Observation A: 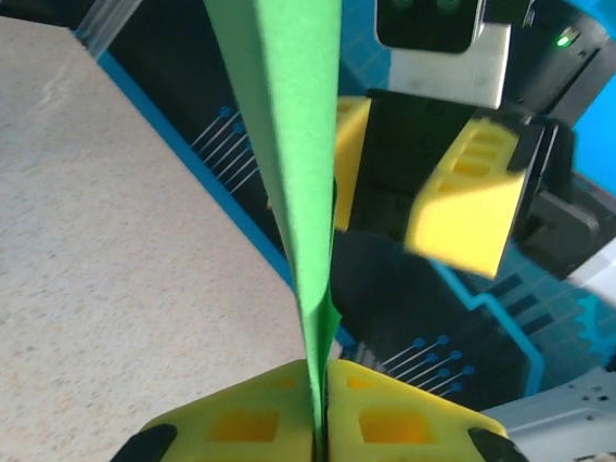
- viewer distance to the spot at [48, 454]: 32.1 cm.
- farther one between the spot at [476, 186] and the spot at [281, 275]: The spot at [281, 275].
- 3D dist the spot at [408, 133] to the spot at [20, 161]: 45.4 cm.
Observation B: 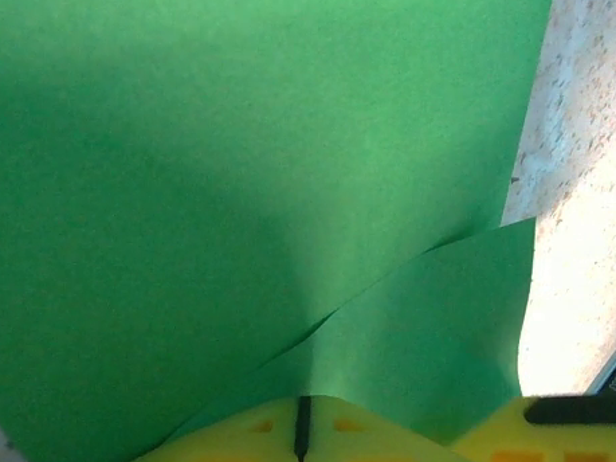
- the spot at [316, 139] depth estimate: 7.0 cm.
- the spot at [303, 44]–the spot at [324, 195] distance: 2.2 cm.
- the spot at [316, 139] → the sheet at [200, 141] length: 1.8 cm.
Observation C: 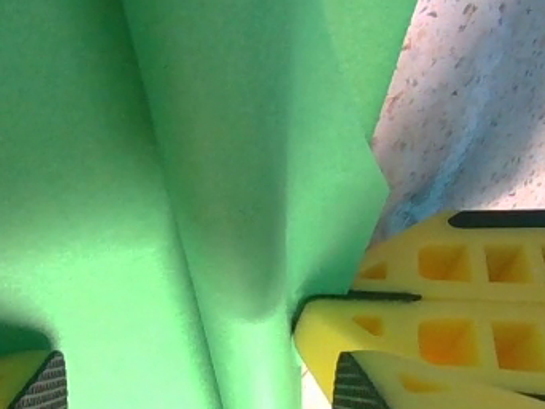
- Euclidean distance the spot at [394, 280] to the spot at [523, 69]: 7.1 cm.
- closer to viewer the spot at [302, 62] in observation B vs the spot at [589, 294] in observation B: The spot at [302, 62] in observation B.
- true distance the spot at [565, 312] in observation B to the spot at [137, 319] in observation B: 19.5 cm.
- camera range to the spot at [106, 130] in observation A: 60.7 cm.
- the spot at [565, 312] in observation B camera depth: 21.1 cm.
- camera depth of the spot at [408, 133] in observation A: 18.5 cm.
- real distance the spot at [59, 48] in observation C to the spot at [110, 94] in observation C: 1.0 cm.
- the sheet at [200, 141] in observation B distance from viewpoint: 5.8 cm.
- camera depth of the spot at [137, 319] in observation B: 6.1 cm.
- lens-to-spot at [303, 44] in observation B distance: 6.3 cm.
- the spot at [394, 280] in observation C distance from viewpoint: 13.5 cm.
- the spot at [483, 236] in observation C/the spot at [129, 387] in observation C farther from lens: The spot at [483, 236] in observation C.
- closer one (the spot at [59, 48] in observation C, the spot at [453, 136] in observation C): The spot at [59, 48] in observation C.
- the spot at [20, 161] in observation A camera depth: 46.2 cm.
